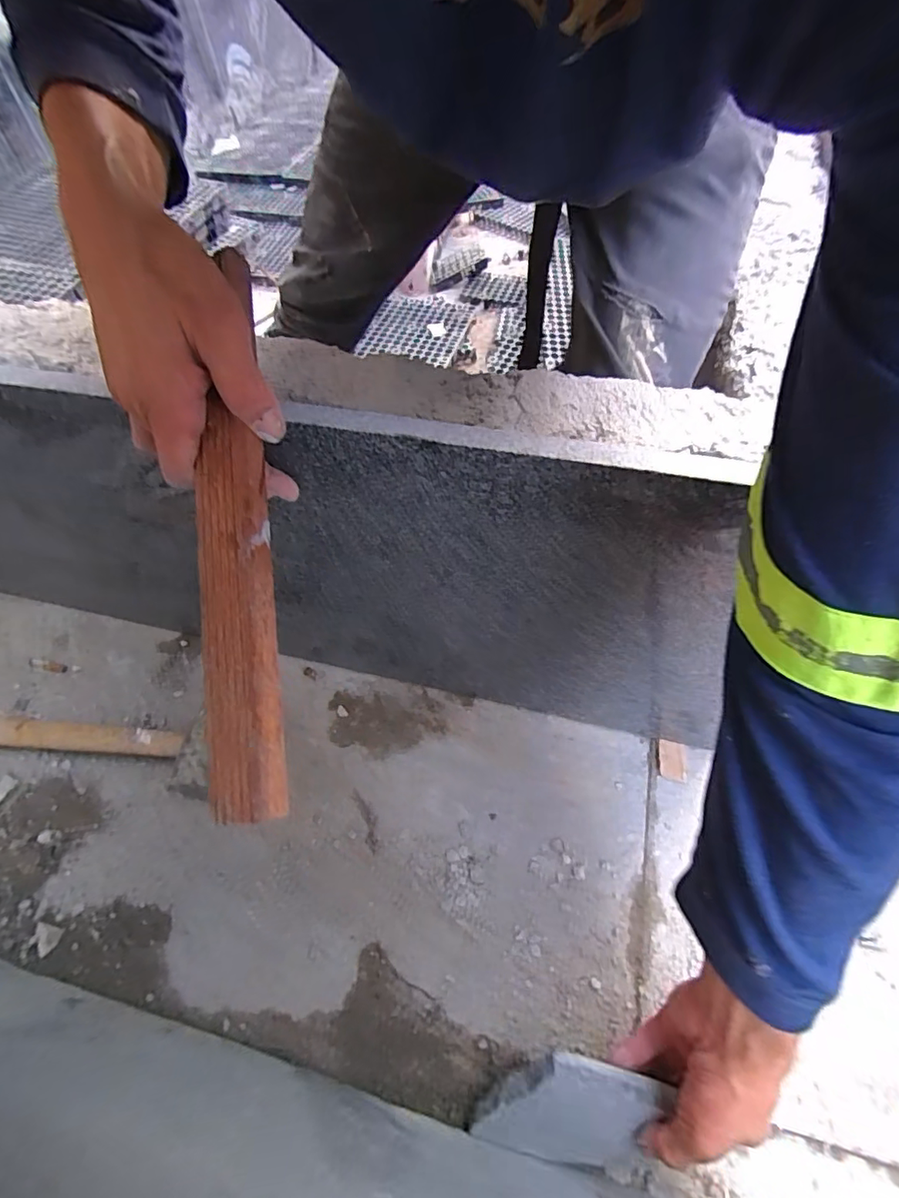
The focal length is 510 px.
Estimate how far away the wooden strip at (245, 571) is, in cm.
26.9
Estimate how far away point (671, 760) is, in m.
0.567
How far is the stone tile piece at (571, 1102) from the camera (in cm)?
39.5
